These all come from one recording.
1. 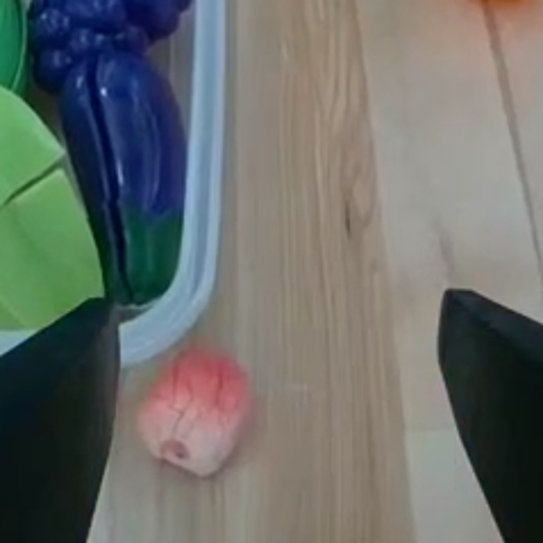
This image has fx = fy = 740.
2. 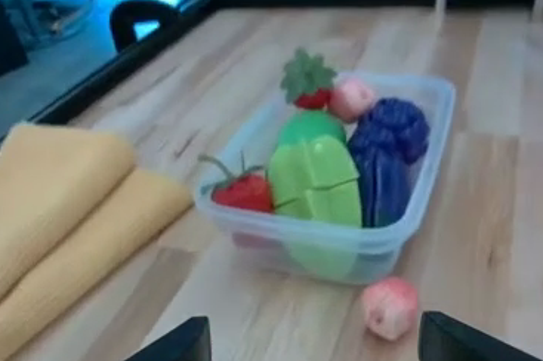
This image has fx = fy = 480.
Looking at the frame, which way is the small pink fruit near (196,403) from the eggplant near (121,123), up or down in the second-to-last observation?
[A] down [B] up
[A] down
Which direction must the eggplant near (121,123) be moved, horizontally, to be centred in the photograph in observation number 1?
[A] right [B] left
[A] right
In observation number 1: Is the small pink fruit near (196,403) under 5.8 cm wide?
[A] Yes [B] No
[A] Yes
